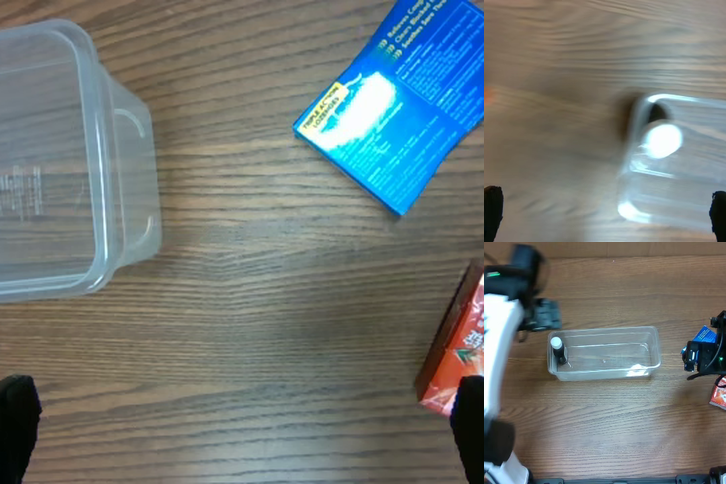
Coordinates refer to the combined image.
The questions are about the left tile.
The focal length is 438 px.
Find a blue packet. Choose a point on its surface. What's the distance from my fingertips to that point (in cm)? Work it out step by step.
Where the fingertips would meet: at (238, 400), depth ≈ 9.5 cm
Blue packet: at (420, 93), depth ≈ 23.6 cm
Forward = object depth − fingertip depth = 23.6 − 9.5 = 14.1 cm
Right of the fingertips ≈ 9.9 cm
Down from the fingertips ≈ -11.5 cm
Distance = √(forward² + right² + down²) = √(14.1² + 9.9² + (-11.5)²) = 20.7 cm
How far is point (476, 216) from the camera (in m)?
0.26
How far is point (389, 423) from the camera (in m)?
0.28
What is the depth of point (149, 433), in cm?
31.0
